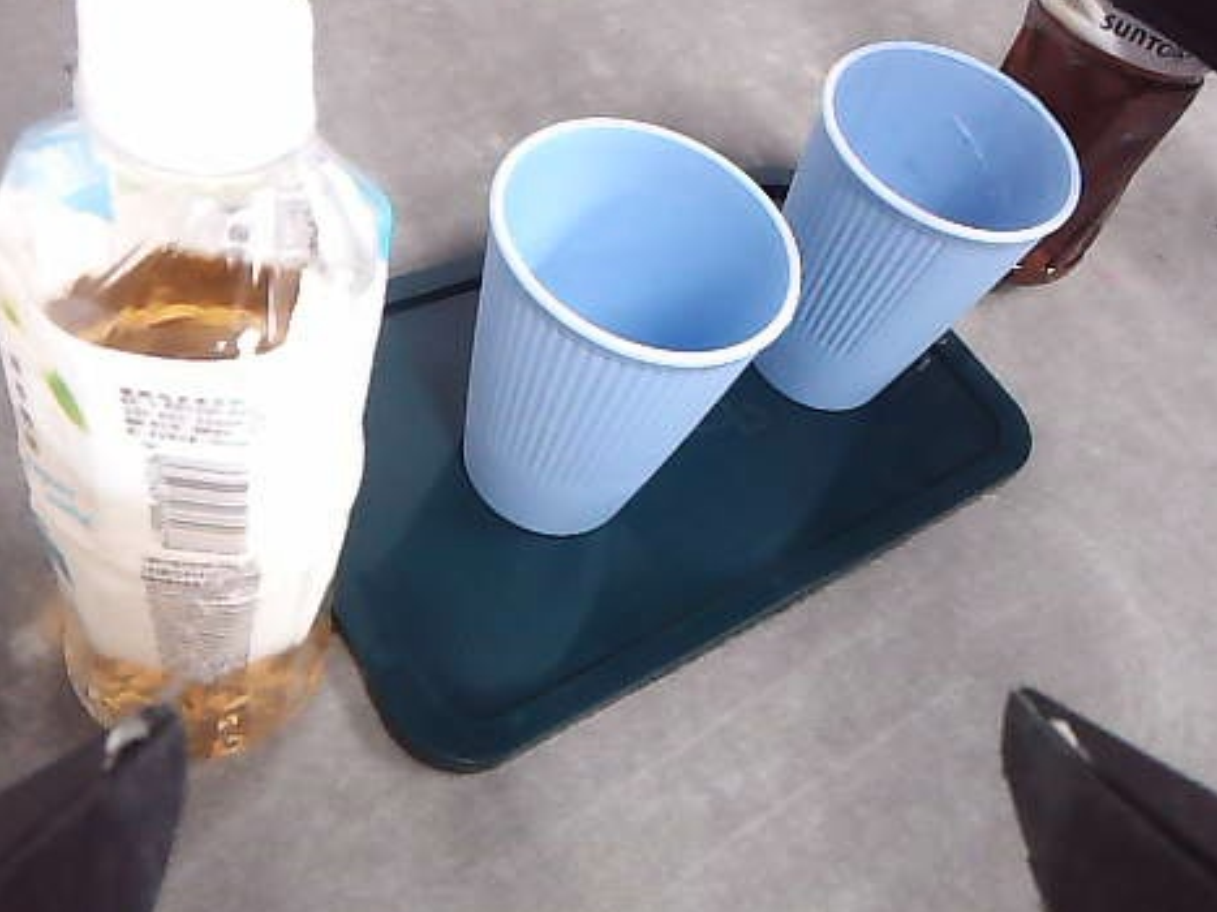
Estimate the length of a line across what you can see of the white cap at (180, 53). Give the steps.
Actual size ≈ 3.0 cm
Edges: (79, 53), (311, 53)
Size in pixels = 311 - 79 = 232 px
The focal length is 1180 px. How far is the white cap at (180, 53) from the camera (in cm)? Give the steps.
Depth = focal length · actual size / size in pixels = 1180 · 3.0 / 232 = 15.3 cm
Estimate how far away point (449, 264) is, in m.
0.42
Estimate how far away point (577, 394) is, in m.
0.30
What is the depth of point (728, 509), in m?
0.39
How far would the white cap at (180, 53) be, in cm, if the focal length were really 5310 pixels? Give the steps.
Depth = focal length · actual size / size in pixels = 5310 · 3.0 / 232 = 68.7 cm
